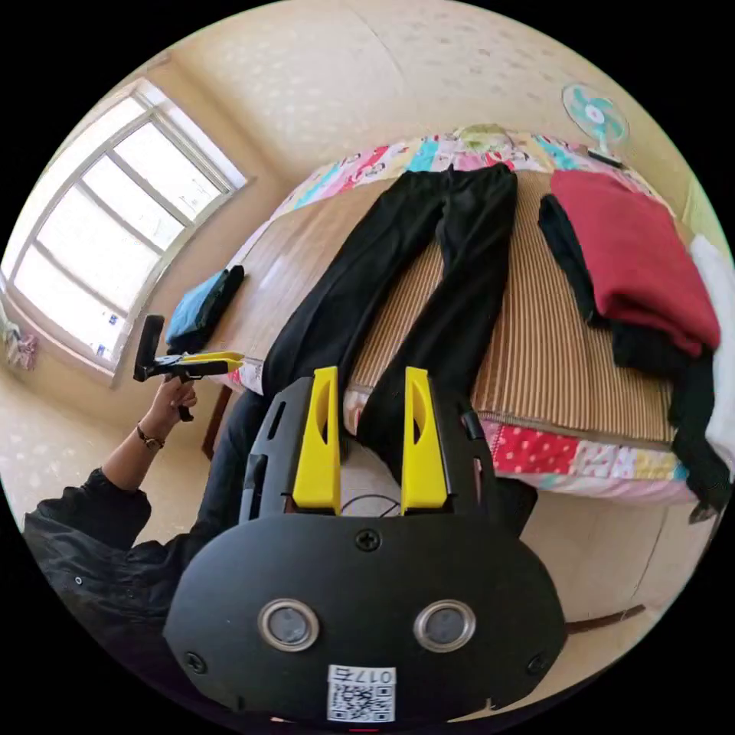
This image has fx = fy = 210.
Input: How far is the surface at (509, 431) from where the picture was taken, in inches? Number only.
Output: 8.3
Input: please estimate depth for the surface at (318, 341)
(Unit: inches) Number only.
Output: 15.5
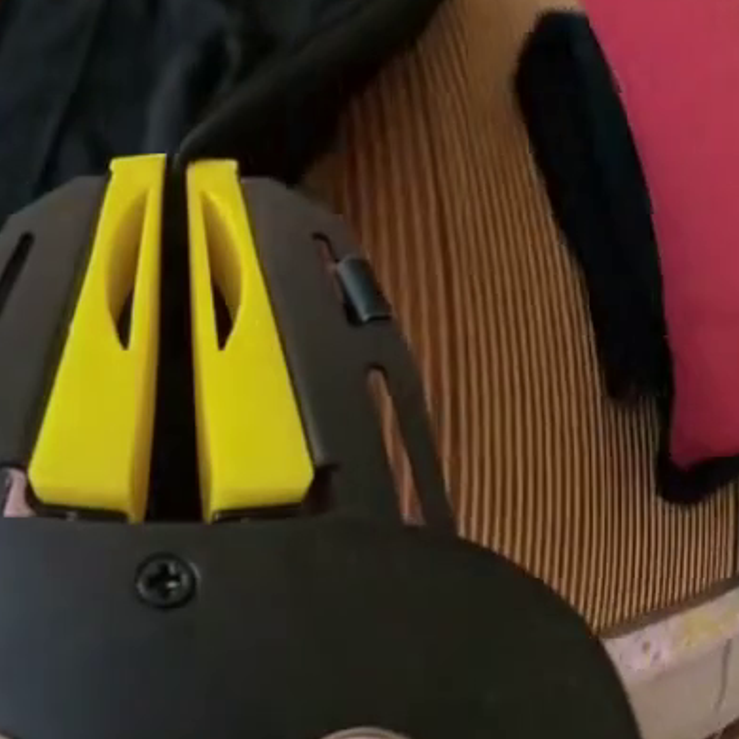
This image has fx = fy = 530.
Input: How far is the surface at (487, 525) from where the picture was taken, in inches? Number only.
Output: 13.7
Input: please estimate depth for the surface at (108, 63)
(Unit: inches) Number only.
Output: 11.8
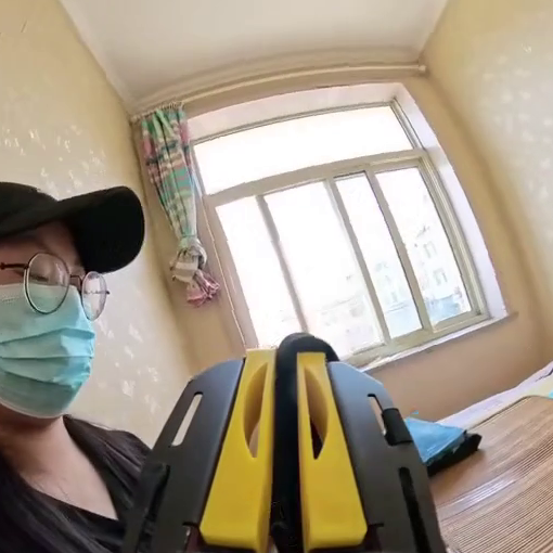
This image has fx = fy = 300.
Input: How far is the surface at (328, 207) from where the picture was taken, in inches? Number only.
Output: 84.1
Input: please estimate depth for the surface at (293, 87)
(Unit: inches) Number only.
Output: 83.6
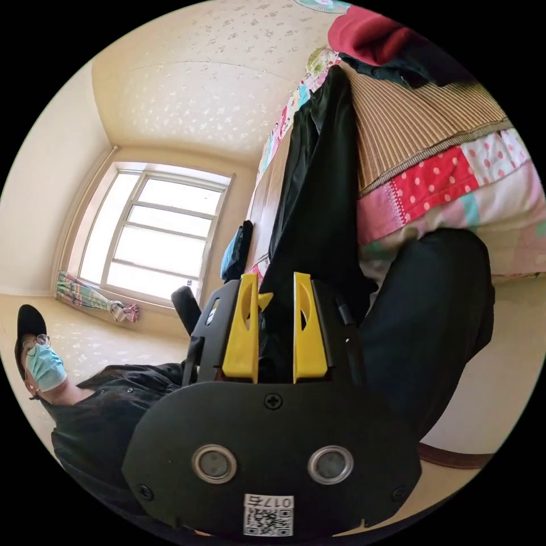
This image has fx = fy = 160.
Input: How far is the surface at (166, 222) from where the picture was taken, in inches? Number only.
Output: 67.3
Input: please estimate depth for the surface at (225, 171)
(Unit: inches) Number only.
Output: 68.6
